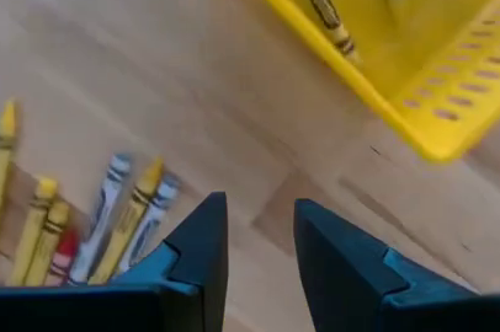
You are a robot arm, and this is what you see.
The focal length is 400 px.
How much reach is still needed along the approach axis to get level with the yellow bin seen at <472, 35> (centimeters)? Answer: 9.0cm
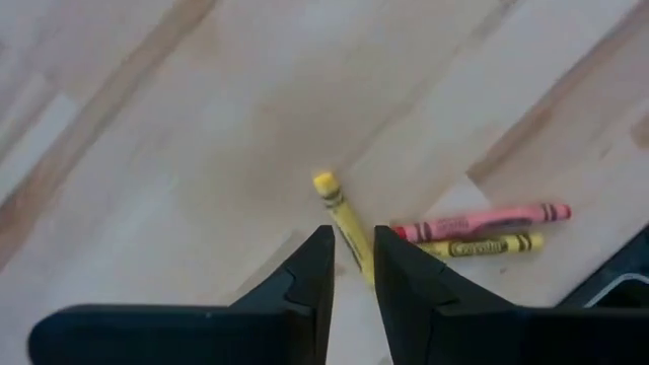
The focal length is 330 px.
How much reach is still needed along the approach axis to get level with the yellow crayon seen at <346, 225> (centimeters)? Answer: 3.4cm
